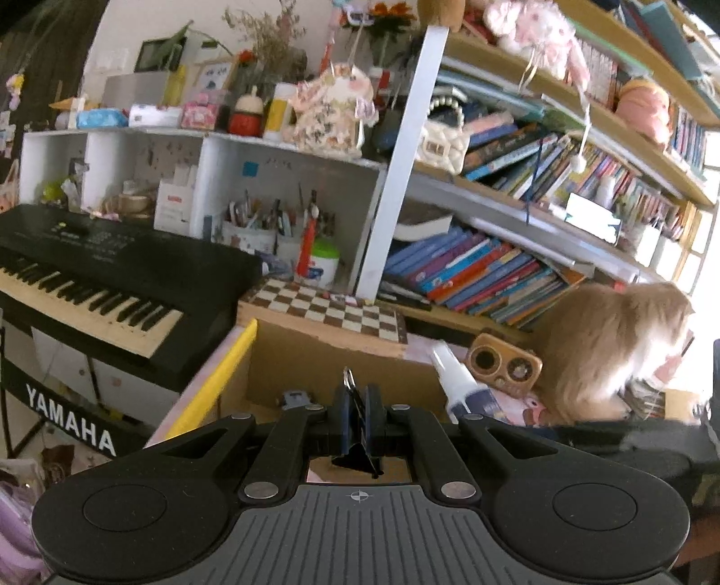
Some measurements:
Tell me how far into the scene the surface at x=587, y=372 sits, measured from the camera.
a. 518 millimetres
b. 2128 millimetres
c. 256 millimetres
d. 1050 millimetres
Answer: a
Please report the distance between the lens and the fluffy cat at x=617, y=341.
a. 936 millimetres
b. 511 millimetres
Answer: b
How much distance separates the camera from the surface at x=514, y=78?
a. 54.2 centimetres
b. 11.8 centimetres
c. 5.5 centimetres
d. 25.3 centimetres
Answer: a
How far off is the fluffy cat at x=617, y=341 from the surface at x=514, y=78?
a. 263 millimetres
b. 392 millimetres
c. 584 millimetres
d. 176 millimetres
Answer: c
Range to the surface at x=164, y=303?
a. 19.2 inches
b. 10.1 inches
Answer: a
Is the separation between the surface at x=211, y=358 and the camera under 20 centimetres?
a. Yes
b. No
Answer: b
